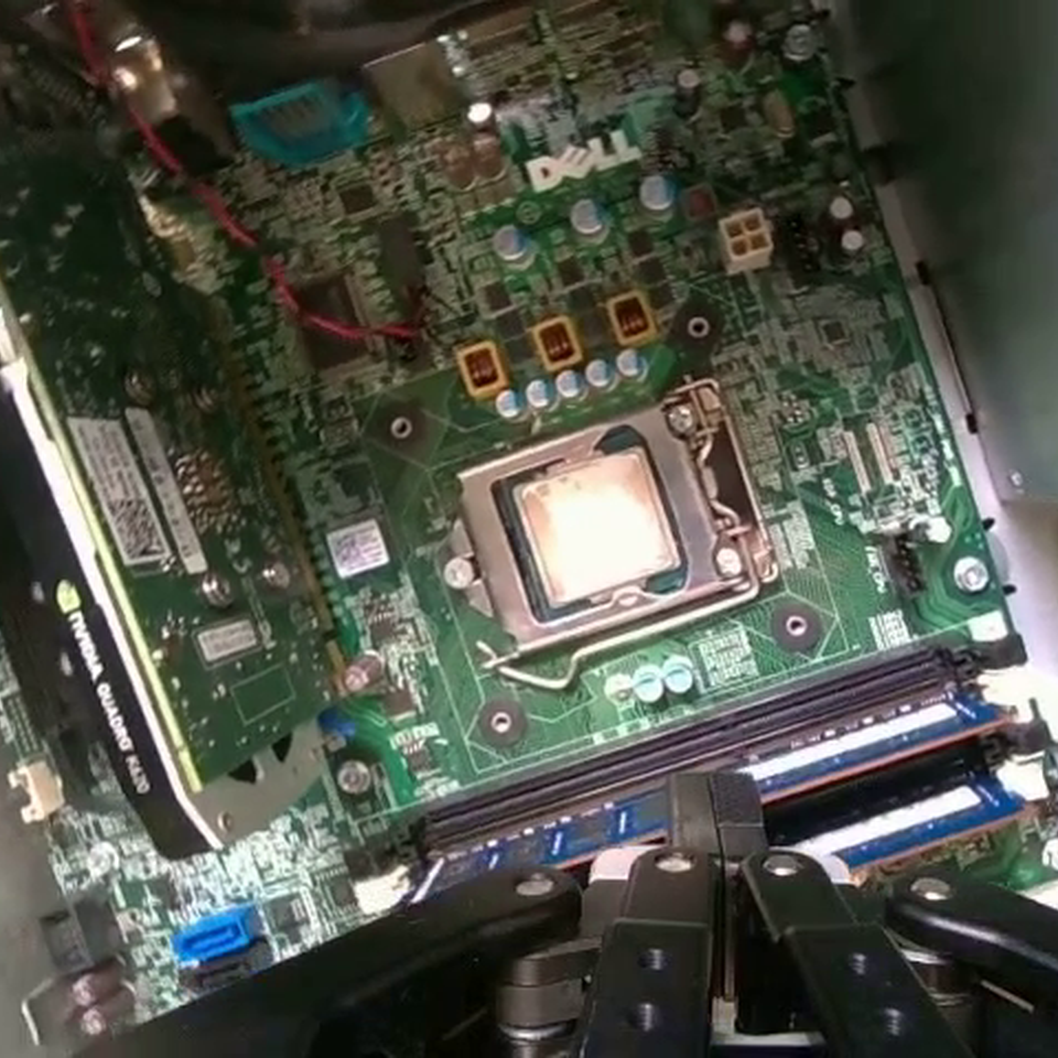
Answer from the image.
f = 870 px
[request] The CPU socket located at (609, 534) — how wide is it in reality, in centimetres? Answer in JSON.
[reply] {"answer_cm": 5.1}
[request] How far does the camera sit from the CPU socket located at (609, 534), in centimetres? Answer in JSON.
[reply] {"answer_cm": 20.5}
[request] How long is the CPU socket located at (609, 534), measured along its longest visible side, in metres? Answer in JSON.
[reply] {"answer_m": 0.073}
